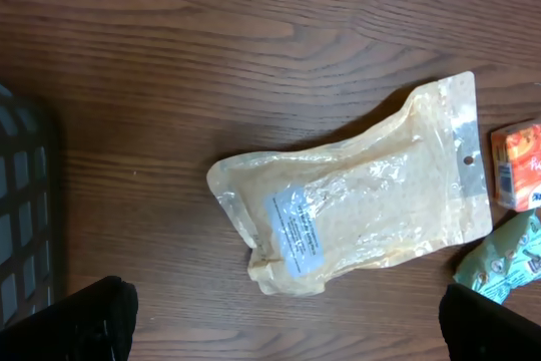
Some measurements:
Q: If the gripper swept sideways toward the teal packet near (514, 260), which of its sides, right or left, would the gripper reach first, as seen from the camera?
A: left
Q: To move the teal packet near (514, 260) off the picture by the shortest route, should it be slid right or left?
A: right
